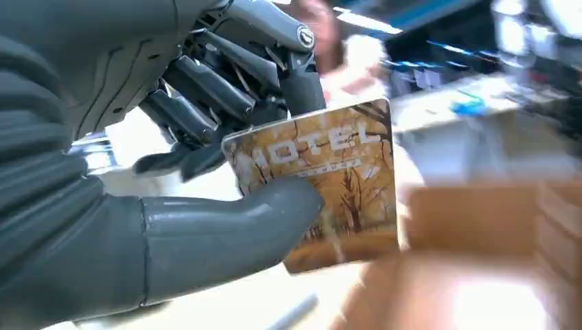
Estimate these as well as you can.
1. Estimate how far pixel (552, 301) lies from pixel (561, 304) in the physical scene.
Approximately 0.4 centimetres.
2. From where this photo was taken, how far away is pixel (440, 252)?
Approximately 22.3 centimetres.
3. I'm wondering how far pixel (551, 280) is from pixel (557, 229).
Approximately 3.4 centimetres.
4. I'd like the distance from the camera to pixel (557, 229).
Approximately 17.5 centimetres.
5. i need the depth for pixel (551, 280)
Approximately 18.2 centimetres.
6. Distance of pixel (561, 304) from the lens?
Approximately 16.9 centimetres.
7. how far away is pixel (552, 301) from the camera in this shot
Approximately 17.2 centimetres.
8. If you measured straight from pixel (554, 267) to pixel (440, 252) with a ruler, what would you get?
Approximately 6.6 centimetres.
